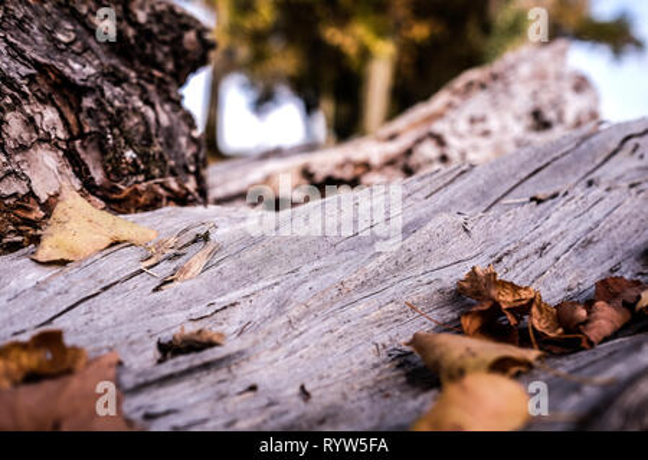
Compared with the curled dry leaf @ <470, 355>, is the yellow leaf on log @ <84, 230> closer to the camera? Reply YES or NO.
NO

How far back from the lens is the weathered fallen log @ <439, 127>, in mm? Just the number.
682

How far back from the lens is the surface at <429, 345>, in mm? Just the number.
243

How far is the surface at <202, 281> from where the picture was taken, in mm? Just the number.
294

